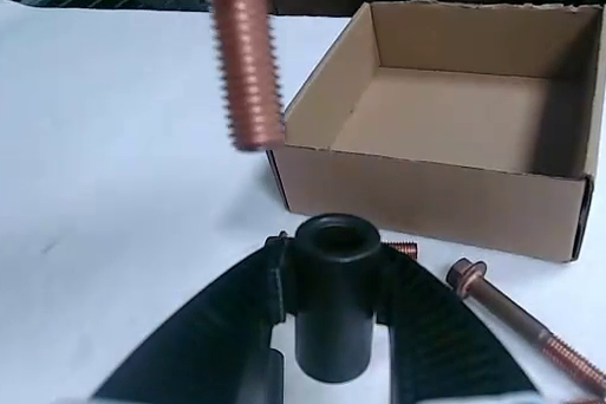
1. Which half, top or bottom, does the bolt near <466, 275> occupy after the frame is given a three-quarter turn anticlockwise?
Bottom
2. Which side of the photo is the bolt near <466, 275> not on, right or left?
Left
